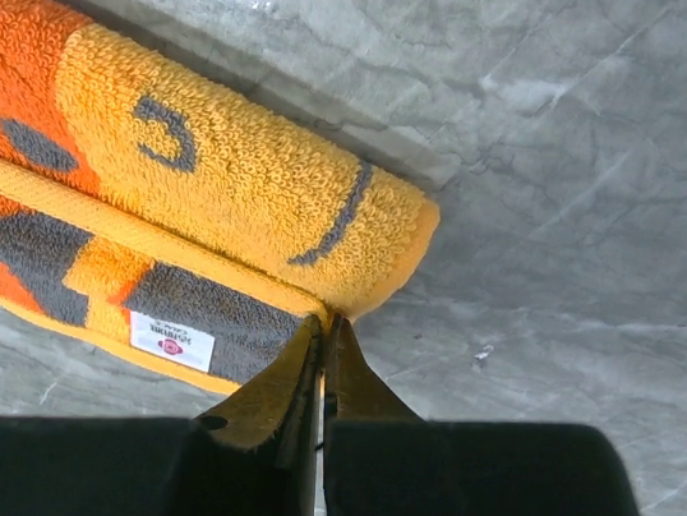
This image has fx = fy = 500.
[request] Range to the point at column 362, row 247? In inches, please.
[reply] About 4.7 inches.
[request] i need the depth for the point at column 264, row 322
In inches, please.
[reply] About 5.8 inches.
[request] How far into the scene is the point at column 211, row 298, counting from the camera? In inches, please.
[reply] About 5.8 inches.
